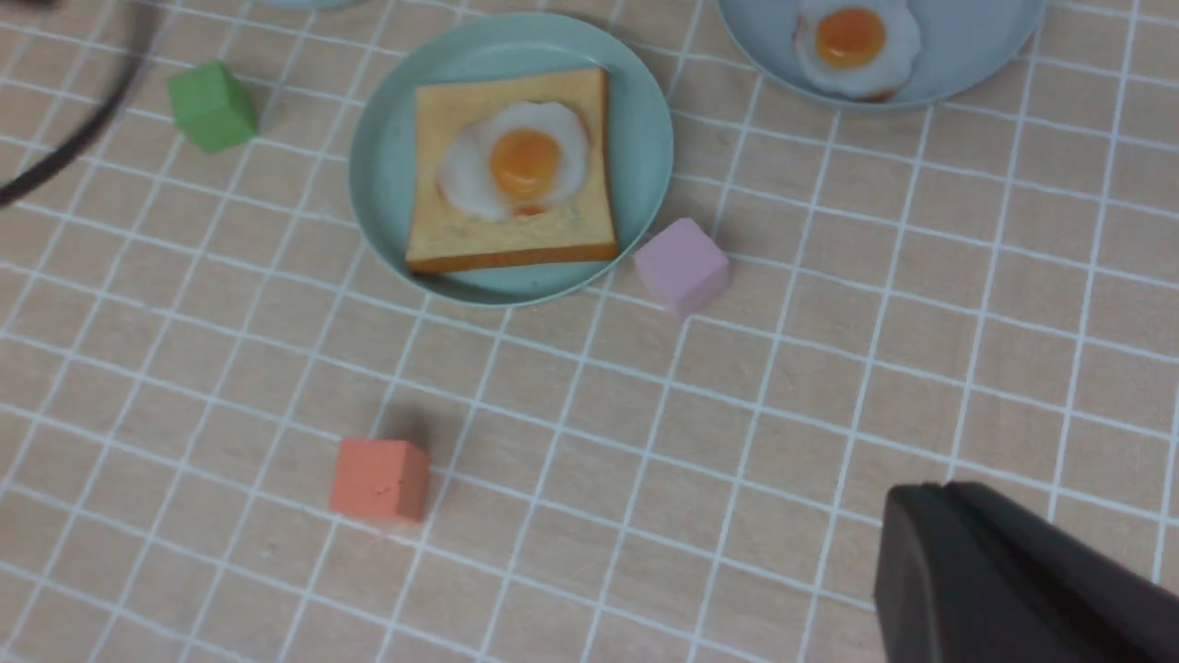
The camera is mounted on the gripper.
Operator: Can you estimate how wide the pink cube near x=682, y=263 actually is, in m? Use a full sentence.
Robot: The span of the pink cube near x=682, y=263 from edge to edge is 0.041 metres.
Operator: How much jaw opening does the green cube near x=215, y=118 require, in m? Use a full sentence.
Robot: The estimated width of the green cube near x=215, y=118 is 0.047 metres.
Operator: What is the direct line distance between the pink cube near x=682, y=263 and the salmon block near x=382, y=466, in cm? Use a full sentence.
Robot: A string stretched from the pink cube near x=682, y=263 to the salmon block near x=382, y=466 would measure 17.8 centimetres.
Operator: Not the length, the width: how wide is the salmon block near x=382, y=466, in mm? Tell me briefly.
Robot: Measured across, the salmon block near x=382, y=466 comes to 46 millimetres.
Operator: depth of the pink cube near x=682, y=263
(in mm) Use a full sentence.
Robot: Seen from the camera, the pink cube near x=682, y=263 lies at a depth of 421 millimetres.
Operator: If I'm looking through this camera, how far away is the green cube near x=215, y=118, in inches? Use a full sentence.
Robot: From where the picture was taken, the green cube near x=215, y=118 is about 19.3 inches away.
